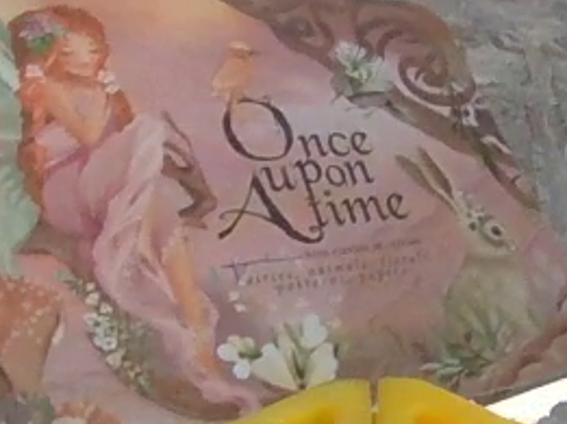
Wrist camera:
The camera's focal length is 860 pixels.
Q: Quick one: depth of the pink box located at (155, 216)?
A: Approximately 270 mm
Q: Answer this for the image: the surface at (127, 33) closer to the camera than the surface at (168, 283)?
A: No
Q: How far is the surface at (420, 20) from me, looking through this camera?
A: Approximately 370 mm
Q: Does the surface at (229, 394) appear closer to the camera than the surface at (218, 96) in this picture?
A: Yes
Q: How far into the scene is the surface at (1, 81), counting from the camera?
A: Approximately 274 mm
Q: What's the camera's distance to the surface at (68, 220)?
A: Approximately 258 mm
